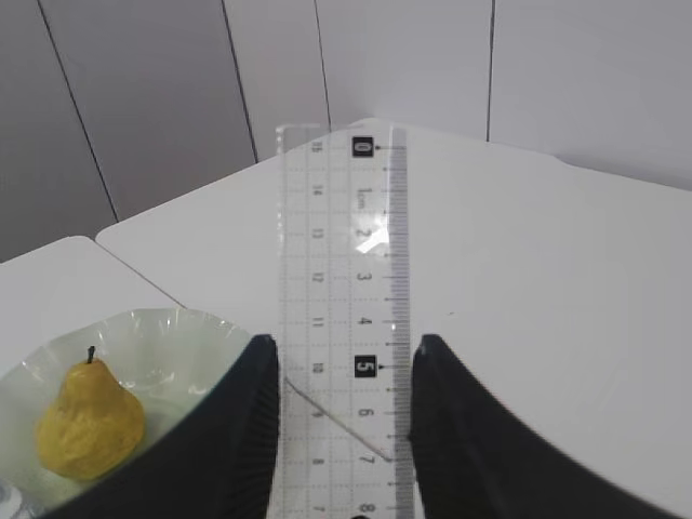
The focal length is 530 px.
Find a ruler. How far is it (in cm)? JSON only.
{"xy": [345, 314], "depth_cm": 12.3}
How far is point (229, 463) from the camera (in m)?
0.07
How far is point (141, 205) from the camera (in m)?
1.37
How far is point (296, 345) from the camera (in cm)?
12.3
